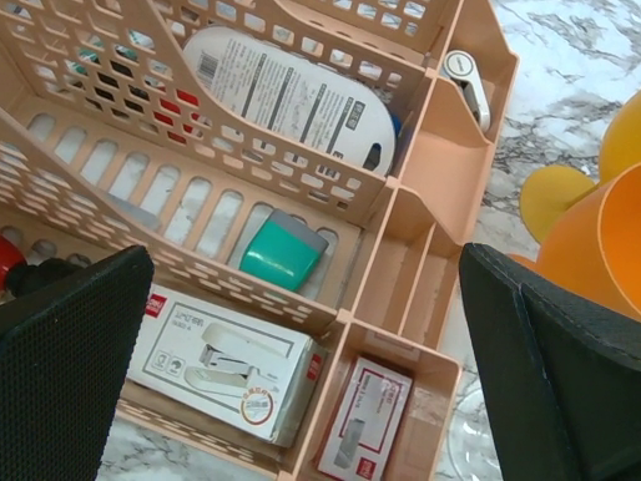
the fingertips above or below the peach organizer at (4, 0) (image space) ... below
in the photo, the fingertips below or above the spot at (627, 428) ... above
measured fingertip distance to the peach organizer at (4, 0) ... 236 mm
